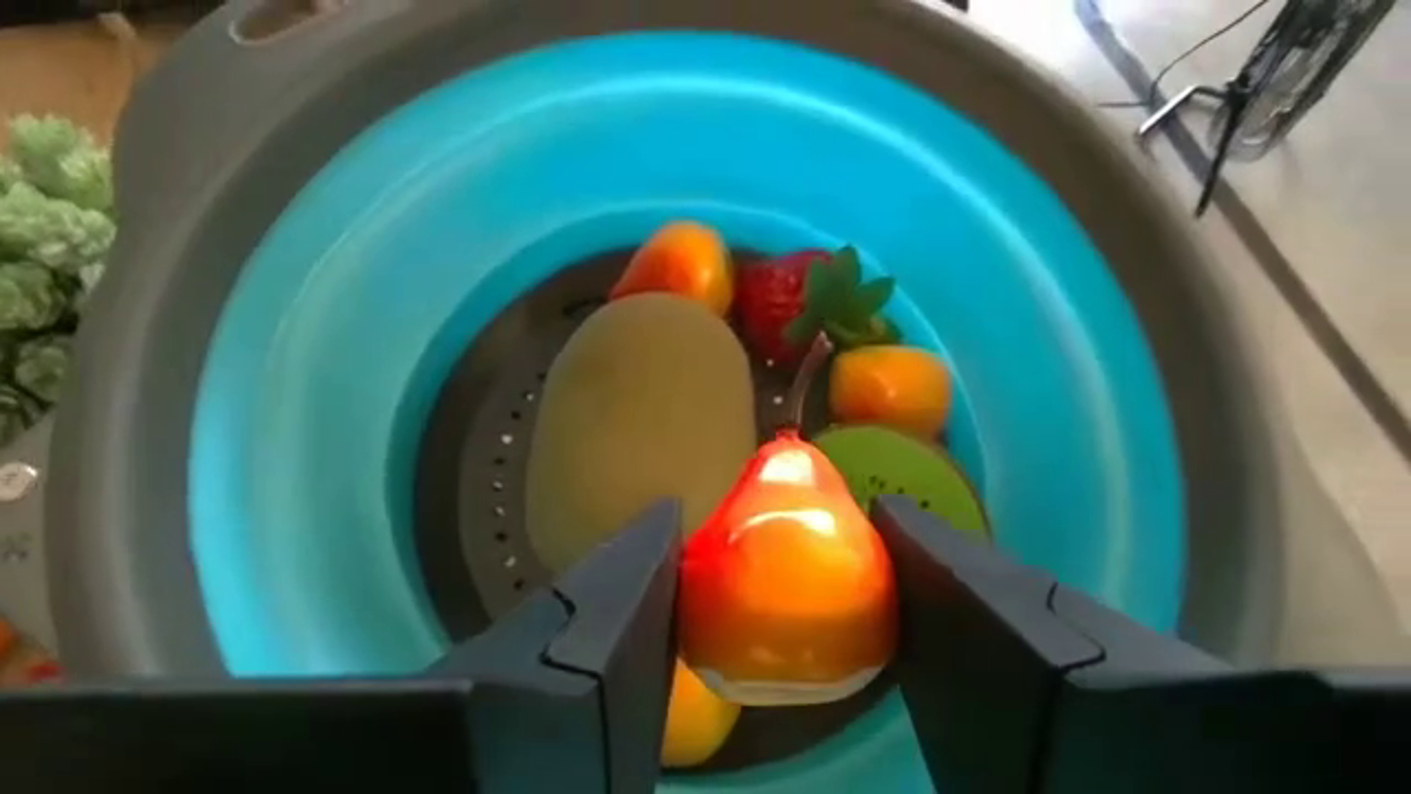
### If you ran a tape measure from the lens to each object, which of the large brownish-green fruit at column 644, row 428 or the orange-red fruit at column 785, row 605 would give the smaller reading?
The orange-red fruit.

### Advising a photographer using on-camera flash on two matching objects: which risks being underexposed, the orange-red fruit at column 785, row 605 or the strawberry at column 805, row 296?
The strawberry.

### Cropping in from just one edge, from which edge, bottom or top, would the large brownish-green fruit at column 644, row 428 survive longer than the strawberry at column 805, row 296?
Top.

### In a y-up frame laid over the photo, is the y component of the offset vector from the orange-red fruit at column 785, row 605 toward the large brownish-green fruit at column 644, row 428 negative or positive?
Positive.

